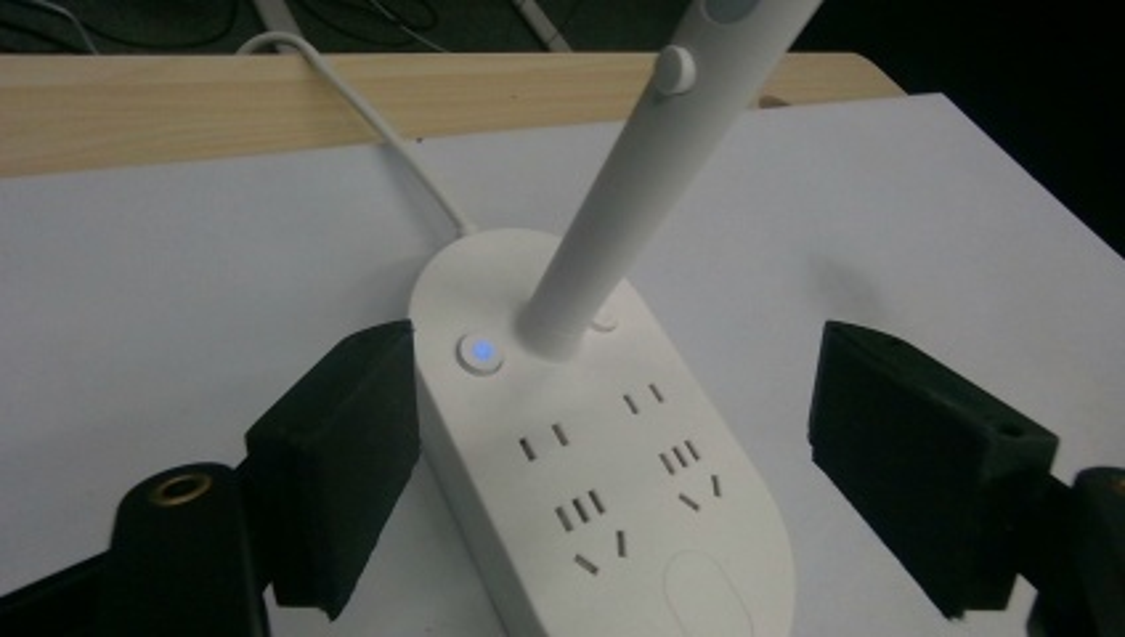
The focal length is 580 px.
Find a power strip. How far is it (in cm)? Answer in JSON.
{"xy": [619, 518], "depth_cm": 17.9}
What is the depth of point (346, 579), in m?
0.072
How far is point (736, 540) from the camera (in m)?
0.190
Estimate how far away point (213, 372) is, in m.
0.189
